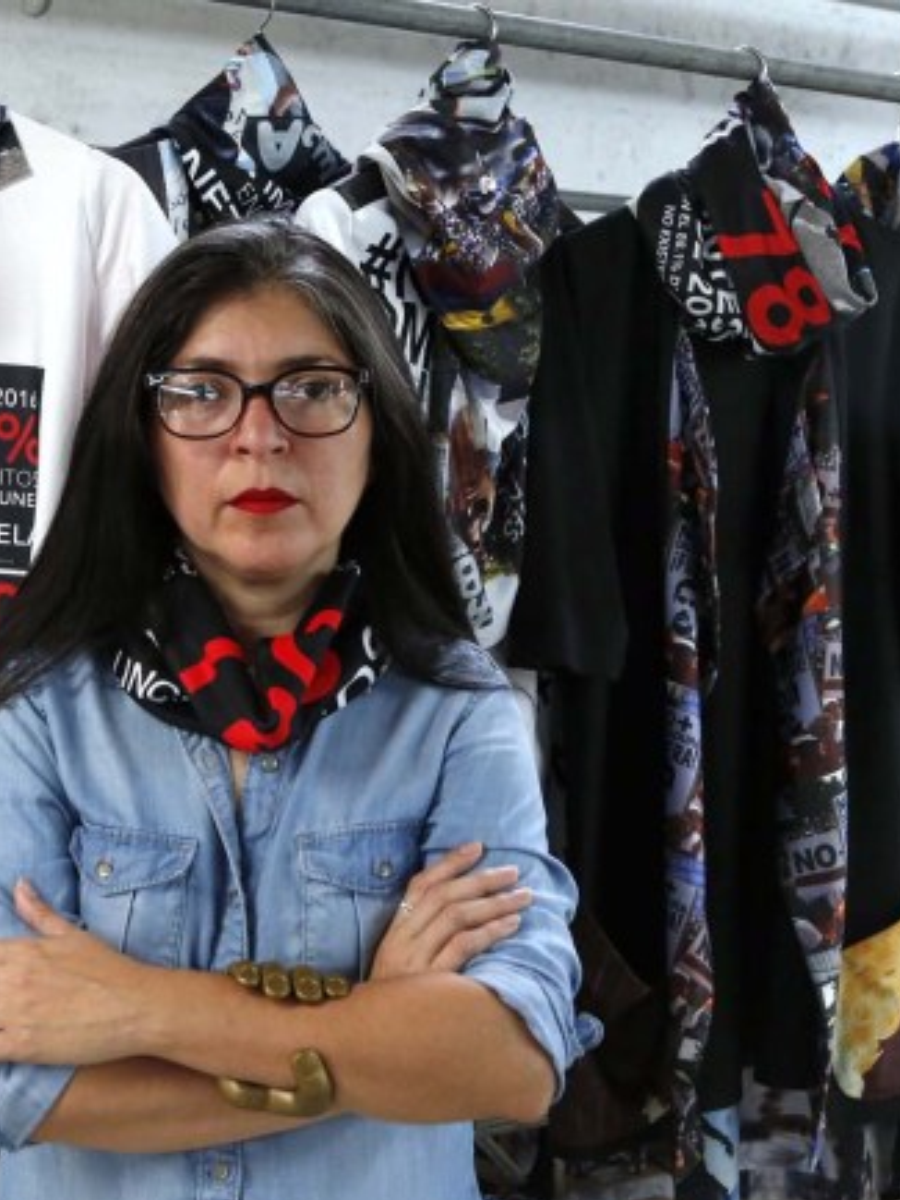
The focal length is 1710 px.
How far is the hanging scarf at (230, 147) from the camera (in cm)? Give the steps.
Opposite edges: (164, 213), (305, 100)
Actual span ≈ 15.5 cm
Span in pixels = √((305 − 164)² + (213 − 100)²) = 181 px
Depth = focal length × actual span ÷ span in pixels = 1710 × 15.5 ÷ 181 = 146.4 cm
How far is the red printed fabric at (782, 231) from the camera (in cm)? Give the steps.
Opposite edges: (736, 95), (823, 332)
Actual span ≈ 23.7 cm
Span in pixels = √((823 − 736)² + (332 − 95)²) = 252 px
Depth = focal length × actual span ÷ span in pixels = 1710 × 23.7 ÷ 252 = 160.8 cm
